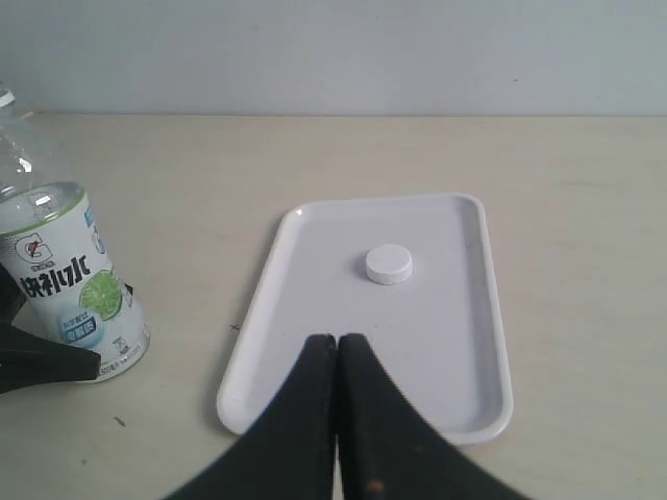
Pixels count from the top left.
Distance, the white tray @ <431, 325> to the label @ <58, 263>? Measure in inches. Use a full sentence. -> Between the white tray @ <431, 325> and the label @ <58, 263>, the distance is 10.4 in.
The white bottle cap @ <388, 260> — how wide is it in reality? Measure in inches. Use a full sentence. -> The breadth of the white bottle cap @ <388, 260> is about 1.5 in.
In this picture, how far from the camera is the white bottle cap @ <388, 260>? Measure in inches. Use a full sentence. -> The camera's distance to the white bottle cap @ <388, 260> comes out to 17.2 in.
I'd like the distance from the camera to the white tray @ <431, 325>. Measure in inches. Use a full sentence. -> From where the picture was taken, the white tray @ <431, 325> is about 15.4 in away.
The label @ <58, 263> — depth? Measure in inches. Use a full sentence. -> The camera is separated from the label @ <58, 263> by 13.4 in.
